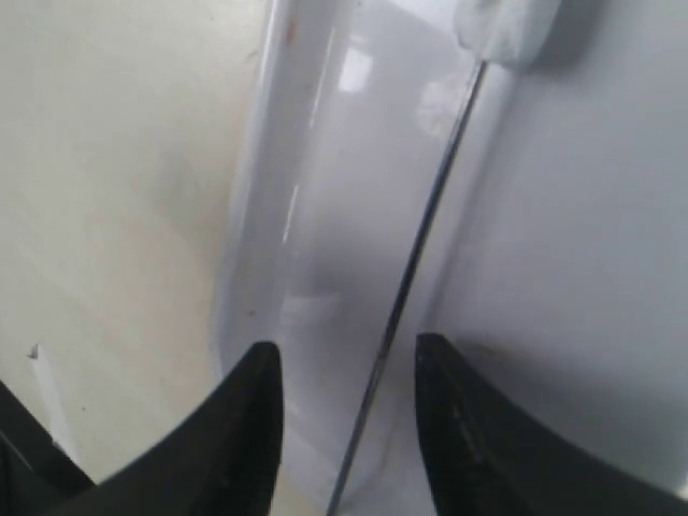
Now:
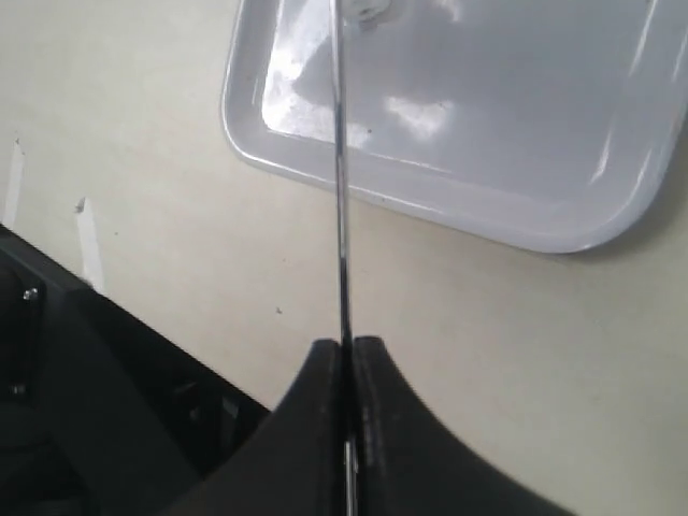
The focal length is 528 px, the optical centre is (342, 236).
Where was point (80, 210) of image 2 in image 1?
[34, 356]
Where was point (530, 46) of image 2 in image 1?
out of view
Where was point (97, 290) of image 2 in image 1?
[74, 462]
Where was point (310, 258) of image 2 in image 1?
out of view
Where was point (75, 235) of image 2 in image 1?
[35, 384]
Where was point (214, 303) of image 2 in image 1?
out of view
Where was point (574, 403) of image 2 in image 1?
out of view
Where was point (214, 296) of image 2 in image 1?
out of view
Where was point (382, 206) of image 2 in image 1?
out of view
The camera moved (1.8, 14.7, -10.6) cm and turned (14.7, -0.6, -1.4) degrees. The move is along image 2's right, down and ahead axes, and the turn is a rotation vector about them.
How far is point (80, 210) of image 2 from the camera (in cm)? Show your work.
In image 1: (34, 356)
Lens distortion: small
With the camera's turn undone = (34, 356) rotated by (-14.7, 0.6, 1.4) degrees = (7, 501)
Disparity in y = 501 − 210 = 291 px
Pixels from centre = 501 − 236 = 265 px
Depth = (focal length × move down − pixels from centre × move ahead) ÷ disparity = (528 × 14.7 − 265 × (-10.6)) ÷ 291 = (7761.6 − (-2809)) ÷ 291 = 10570.6 ÷ 291 = 36.3 cm
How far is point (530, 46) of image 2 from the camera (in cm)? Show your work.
In image 1: out of view, so can't triangulate
Depth ≈ 18.6 cm
